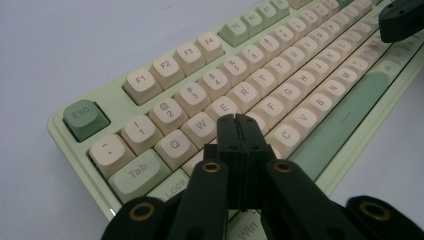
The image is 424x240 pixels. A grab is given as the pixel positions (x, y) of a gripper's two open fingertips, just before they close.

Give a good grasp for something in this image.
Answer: [[52, 141], [117, 102]]

